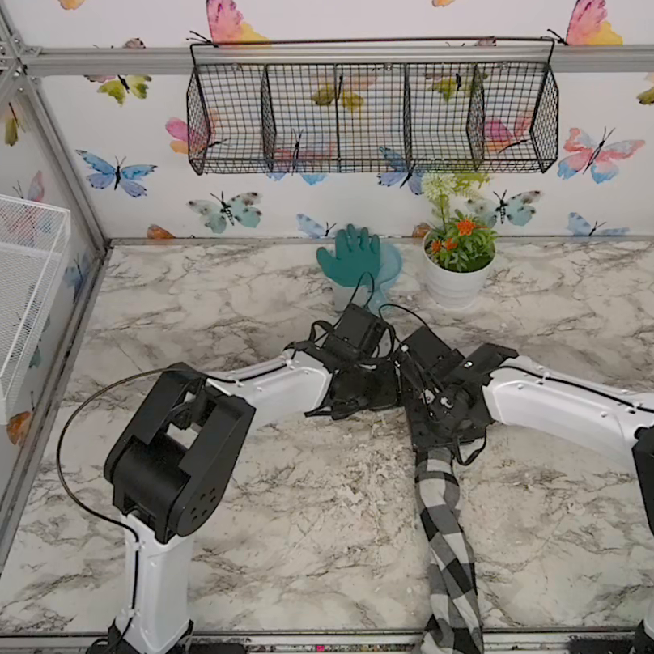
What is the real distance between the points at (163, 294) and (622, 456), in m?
0.885
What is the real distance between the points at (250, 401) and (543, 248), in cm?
83.6
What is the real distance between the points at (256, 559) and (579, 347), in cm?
63.8
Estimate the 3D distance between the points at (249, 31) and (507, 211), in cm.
60.1
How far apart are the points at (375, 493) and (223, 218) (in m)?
0.634
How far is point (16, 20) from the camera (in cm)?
91.6
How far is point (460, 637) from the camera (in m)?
0.733
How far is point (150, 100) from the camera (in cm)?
102.7
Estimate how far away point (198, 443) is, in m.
0.522
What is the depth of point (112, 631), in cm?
64.8
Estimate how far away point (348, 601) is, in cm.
81.4
